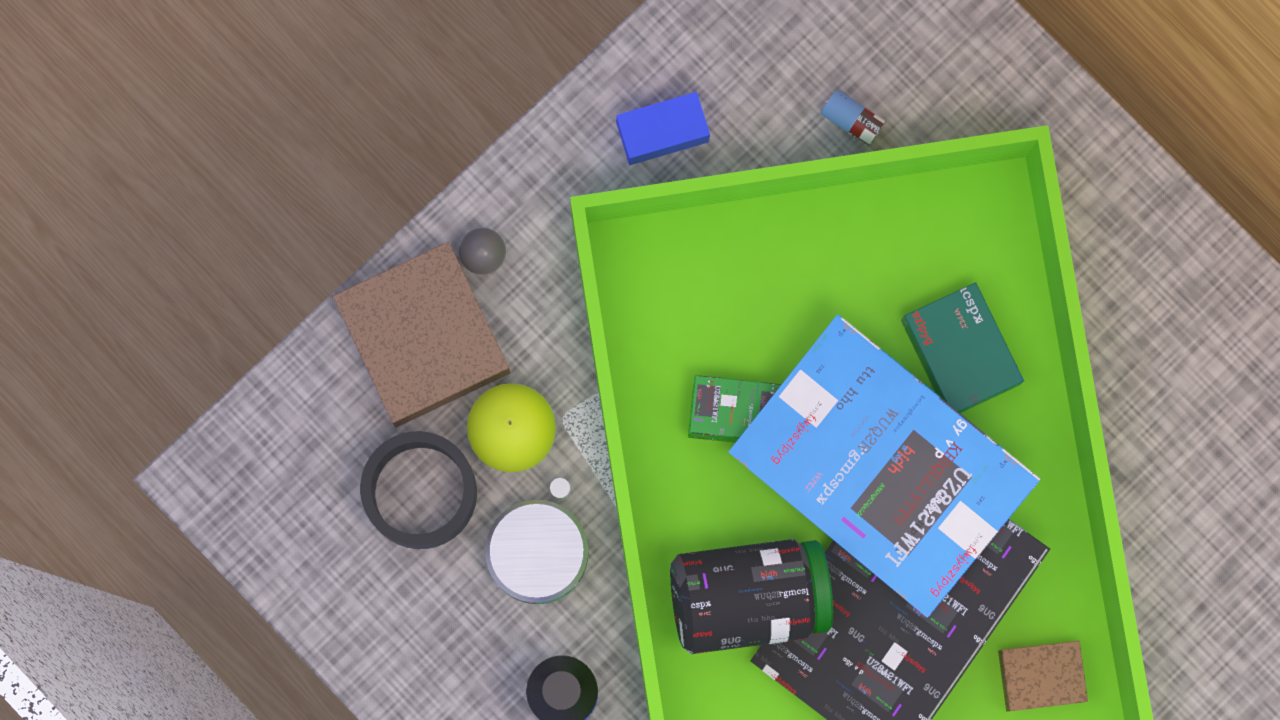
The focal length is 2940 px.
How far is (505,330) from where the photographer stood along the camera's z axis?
2.479 meters

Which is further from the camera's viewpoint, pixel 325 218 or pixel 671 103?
pixel 325 218

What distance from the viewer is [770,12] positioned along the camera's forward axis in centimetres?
251.9

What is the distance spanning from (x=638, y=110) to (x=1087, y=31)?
1.603 feet

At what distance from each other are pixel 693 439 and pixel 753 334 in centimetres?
10.2

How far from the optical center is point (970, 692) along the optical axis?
2441mm

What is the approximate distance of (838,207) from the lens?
98.19 inches

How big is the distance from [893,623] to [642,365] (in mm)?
304

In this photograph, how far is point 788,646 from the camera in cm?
241.8

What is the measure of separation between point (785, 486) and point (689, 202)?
0.842 feet

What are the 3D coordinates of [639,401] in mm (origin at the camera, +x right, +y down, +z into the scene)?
(0, 35, 2470)

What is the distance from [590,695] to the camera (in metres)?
2.344

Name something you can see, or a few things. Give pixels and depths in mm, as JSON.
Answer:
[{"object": "jar", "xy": [751, 595], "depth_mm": 2333}, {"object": "cap", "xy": [560, 489], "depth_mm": 2430}]

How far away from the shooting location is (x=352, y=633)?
8.018 ft

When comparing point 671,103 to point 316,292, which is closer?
point 671,103

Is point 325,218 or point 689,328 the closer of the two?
point 689,328

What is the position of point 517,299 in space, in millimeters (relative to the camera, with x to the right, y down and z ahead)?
(-103, -51, 2483)

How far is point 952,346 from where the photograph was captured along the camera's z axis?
244.8cm
